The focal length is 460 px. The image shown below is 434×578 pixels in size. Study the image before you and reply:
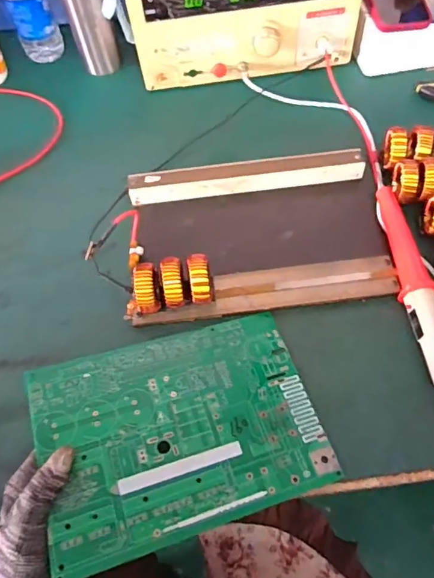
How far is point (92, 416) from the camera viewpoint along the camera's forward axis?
16.78 inches

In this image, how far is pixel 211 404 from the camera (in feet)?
1.46

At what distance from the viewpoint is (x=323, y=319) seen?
503mm

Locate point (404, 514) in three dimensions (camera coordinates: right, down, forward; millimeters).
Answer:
(418, 501, 1021)

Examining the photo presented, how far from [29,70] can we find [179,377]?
0.60 m

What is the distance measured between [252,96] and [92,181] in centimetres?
25.9

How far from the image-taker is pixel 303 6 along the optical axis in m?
0.62

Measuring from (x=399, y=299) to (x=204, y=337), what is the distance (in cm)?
21.3

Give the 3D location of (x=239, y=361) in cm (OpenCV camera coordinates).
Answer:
(2.3, 7.4, 47.4)

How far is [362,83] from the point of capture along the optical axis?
69.1 centimetres

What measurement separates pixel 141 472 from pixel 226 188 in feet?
1.11

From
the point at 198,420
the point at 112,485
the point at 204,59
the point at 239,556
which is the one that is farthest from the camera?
the point at 204,59

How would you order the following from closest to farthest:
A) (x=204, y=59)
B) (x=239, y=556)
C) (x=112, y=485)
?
(x=112, y=485) < (x=239, y=556) < (x=204, y=59)

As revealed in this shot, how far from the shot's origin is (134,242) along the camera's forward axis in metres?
0.55

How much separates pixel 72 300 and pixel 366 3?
1.876ft

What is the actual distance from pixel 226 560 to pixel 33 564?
0.791 ft

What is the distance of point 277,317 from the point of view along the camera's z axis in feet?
1.66

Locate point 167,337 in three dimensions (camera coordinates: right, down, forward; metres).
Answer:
(-0.051, 0.050, 0.482)

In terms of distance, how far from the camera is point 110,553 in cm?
36.7

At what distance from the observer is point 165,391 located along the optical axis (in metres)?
0.45

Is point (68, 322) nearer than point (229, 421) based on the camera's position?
No

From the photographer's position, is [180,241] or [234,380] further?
[180,241]

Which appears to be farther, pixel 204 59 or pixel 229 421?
pixel 204 59
